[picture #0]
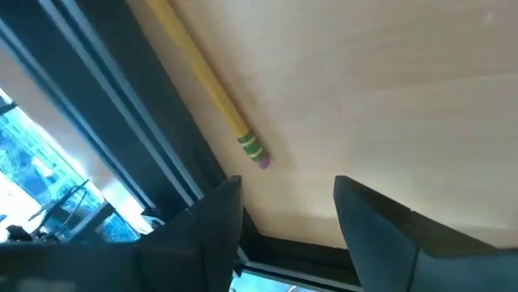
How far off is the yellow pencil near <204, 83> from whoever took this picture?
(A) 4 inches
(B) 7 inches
A
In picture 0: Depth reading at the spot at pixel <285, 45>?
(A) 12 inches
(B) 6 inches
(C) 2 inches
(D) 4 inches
D
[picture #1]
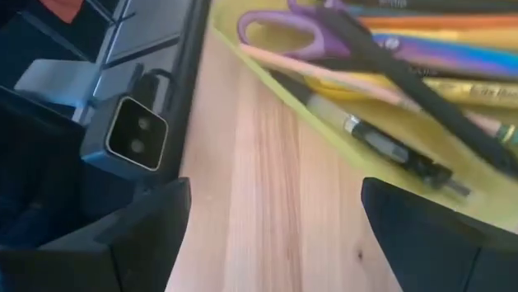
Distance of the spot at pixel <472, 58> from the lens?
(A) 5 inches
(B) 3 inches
A
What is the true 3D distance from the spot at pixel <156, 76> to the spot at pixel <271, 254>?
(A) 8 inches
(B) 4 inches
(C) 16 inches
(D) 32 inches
A
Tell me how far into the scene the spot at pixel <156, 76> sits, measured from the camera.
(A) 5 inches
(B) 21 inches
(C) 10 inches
C
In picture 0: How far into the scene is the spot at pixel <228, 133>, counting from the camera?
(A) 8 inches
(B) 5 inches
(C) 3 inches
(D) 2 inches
B
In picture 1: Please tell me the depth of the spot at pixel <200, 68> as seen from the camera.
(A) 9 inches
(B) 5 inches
A
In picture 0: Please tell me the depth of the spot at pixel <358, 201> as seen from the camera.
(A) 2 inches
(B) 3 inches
B
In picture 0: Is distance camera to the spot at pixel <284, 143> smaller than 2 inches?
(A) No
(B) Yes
A
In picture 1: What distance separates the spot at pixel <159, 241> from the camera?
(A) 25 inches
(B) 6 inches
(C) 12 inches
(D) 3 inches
D
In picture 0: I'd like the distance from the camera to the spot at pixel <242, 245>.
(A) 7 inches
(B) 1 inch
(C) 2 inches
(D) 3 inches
A
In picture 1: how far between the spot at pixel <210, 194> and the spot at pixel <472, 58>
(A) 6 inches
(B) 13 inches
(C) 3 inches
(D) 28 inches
A
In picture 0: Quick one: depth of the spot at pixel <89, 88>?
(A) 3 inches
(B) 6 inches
B
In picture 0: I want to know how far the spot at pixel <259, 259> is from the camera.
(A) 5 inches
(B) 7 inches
B
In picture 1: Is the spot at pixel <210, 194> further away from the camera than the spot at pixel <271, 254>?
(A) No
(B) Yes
B
